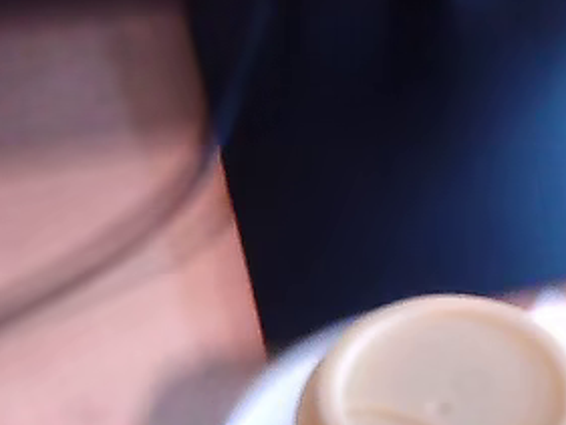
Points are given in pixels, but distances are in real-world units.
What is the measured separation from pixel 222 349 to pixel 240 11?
137 mm

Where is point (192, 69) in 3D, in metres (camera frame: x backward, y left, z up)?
(-0.340, 0.032, 0.052)

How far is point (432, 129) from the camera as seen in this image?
0.312 meters

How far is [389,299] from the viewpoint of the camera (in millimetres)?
273

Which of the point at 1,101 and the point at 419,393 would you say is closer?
the point at 419,393

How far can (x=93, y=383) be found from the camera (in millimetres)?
267

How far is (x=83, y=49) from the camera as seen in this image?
34.6 centimetres

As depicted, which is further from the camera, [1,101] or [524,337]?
[1,101]

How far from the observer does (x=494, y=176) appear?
299mm

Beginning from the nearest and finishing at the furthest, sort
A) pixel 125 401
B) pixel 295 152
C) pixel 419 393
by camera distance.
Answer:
1. pixel 419 393
2. pixel 125 401
3. pixel 295 152

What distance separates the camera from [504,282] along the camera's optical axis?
27.5 centimetres

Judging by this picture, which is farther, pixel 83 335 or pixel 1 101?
pixel 1 101

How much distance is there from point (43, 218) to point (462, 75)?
5.90 inches

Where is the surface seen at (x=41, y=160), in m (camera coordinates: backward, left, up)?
(-0.315, 0.078, 0.017)

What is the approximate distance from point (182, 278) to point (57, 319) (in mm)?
37

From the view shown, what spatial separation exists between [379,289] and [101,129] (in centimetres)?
11.4

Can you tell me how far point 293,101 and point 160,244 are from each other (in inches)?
2.72

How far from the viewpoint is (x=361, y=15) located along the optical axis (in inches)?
13.59

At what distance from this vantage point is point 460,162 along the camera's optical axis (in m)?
0.303

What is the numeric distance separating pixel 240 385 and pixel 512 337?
17.8 centimetres

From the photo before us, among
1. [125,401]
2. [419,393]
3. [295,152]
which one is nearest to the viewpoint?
[419,393]

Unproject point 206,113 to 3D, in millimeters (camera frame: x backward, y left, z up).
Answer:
(-326, 26, 34)

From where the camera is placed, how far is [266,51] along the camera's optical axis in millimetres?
335
